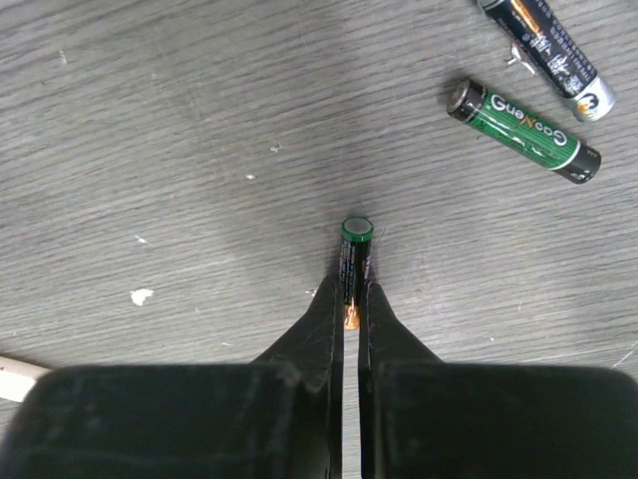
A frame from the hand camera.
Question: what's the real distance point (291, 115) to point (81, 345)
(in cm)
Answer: ~13.5 cm

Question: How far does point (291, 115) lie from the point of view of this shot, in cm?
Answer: Looks like 11.3 cm.

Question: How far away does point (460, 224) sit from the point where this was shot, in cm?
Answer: Roughly 13.0 cm.

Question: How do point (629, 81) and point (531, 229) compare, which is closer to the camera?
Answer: That would be point (629, 81).

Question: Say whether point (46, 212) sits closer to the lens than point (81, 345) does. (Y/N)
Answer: Y

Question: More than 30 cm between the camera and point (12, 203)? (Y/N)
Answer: N

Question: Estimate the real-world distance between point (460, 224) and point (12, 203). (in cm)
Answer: They're about 13.6 cm apart.

